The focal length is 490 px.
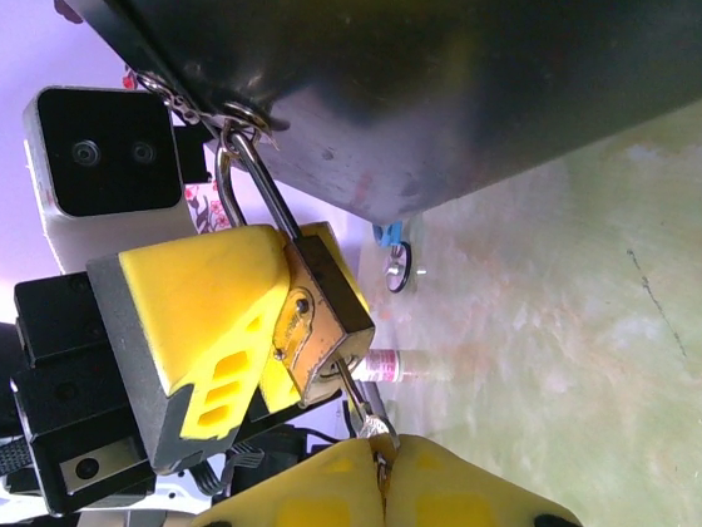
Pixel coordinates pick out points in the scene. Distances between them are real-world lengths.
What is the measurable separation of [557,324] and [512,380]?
46 millimetres

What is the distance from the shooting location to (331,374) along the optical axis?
0.345ft

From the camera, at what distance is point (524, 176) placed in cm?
22.3

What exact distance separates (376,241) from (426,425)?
0.26m

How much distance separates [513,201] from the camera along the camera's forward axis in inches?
9.16

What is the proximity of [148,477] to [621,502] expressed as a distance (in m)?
0.15

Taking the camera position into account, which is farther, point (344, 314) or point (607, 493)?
point (607, 493)

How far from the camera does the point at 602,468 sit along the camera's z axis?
6.12 inches

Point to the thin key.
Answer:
(351, 389)

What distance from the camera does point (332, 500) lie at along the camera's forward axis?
0.07 metres

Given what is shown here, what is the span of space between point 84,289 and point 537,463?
7.12 inches

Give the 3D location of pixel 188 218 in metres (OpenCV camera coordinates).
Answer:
(-0.061, -0.017, 0.186)

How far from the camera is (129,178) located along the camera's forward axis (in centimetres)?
17.1

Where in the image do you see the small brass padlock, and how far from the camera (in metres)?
(325,309), 0.096 metres

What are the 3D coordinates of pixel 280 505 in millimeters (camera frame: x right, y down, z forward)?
(-10, 35, 70)

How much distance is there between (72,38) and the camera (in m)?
0.67

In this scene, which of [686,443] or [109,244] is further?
[109,244]

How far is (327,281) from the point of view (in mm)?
99
